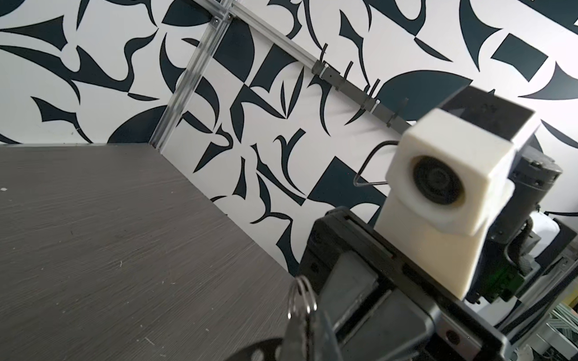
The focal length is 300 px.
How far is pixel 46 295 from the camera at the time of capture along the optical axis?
1.373 ft

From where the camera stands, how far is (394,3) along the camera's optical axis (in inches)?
27.14

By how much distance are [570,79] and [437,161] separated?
764mm

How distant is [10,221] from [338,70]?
2.259 ft

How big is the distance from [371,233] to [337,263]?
1.25 inches

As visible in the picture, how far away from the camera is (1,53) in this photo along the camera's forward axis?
20.38 inches

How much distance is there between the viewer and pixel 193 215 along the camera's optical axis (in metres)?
0.74

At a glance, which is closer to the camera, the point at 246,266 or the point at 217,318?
the point at 217,318

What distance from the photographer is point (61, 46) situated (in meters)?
0.58

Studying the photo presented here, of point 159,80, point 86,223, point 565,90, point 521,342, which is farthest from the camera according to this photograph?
point 159,80

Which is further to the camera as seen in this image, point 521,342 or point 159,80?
point 159,80

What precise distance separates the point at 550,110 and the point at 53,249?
0.96 meters

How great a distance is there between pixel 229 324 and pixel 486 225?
0.53m

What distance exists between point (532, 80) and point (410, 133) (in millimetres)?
737

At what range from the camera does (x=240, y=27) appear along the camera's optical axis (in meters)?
0.83

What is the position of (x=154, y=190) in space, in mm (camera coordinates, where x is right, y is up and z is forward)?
(-316, -20, 732)

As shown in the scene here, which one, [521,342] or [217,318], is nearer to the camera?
[217,318]

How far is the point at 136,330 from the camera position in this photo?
1.474 feet

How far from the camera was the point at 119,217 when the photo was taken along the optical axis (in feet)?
1.96

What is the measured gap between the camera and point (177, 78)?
871 mm

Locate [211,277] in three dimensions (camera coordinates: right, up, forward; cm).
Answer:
(-15.0, -17.8, 61.3)

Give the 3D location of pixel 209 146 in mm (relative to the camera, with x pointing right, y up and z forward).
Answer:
(-236, 99, 907)

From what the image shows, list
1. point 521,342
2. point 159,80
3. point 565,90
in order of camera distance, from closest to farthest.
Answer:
point 565,90 → point 521,342 → point 159,80
